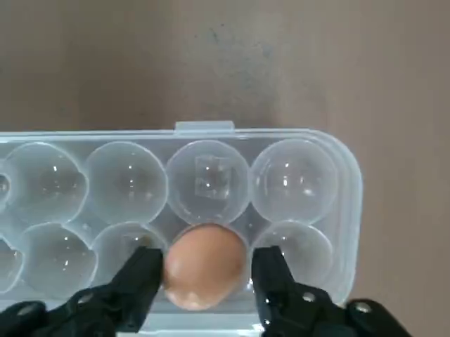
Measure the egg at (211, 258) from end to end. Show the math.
True span: about 4.8 cm
Edges: (170, 300), (236, 234)
Span in the image = sqrt((236 - 170)^2 + (300 - 234)^2) = 93 px
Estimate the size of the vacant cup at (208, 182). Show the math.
True span: about 4.9 cm
Edges: (208, 140), (208, 222)
Span in the image = 222 - 140 = 82 px
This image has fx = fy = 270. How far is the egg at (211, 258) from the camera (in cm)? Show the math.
Depth = focal length * true span / span in the image = 270 * 4.8 / 93 = 13.9 cm
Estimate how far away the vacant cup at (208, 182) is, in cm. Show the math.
Depth = focal length * true span / span in the image = 270 * 4.9 / 82 = 16.1 cm
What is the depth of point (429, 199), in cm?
17.8
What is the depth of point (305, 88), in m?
0.169
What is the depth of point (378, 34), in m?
0.163
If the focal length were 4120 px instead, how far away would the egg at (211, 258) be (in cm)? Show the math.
Depth = focal length * true span / span in the image = 4120 * 4.8 / 93 = 212.6 cm
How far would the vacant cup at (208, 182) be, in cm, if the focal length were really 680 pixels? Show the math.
Depth = focal length * true span / span in the image = 680 * 4.9 / 82 = 40.6 cm
